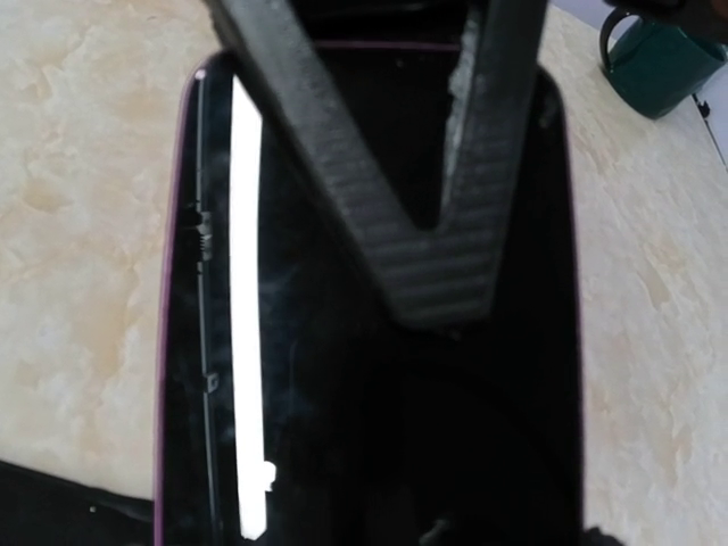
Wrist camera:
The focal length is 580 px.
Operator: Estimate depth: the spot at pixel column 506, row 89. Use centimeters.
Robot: The depth is 8.7 cm.
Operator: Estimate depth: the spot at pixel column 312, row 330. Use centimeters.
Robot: The depth is 9.6 cm.
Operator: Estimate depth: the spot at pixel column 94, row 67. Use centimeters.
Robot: The depth is 26.7 cm.
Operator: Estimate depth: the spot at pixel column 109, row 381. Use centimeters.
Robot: The depth is 20.0 cm.
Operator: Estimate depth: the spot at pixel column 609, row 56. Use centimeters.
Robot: The depth is 50.4 cm.
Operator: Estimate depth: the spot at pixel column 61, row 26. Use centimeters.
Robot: The depth is 27.2 cm.
